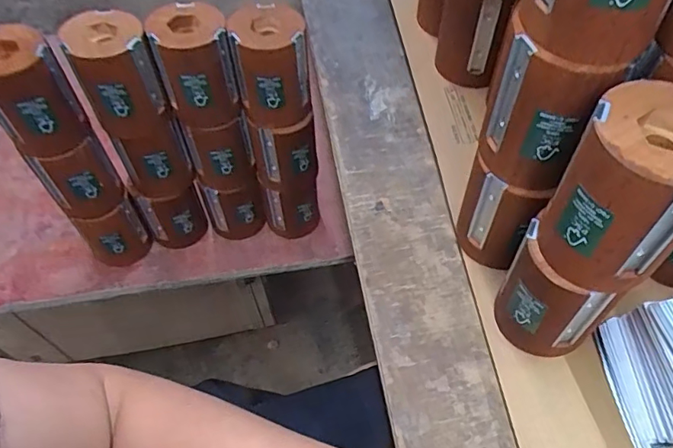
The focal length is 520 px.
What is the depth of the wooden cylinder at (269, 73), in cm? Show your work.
Edge pixels: (263, 5), (278, 128)
True size ≈ 13.7 cm
Apparent size = √((278 − 263)² + (128 − 5)²) = 124 px
Depth = focal length × true size / apparent size = 520 × 13.7 / 124 = 57.5 cm
